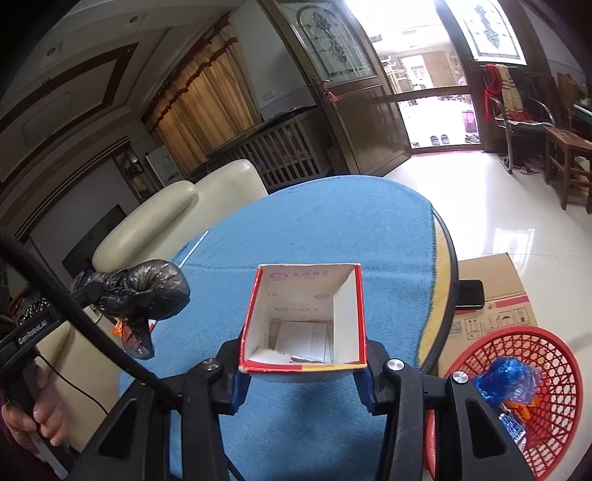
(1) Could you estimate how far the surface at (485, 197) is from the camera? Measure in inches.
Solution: Somewhere near 46.6 inches.
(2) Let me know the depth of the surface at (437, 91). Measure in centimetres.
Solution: Maybe 151.5 centimetres.
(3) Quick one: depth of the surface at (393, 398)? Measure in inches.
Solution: Depth: 2.5 inches.
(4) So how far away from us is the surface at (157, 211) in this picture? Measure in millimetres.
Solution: That's 715 millimetres.
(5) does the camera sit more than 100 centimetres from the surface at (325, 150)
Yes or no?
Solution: yes
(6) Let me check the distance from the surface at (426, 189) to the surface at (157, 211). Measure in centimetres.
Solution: Straight line: 180.6 centimetres.
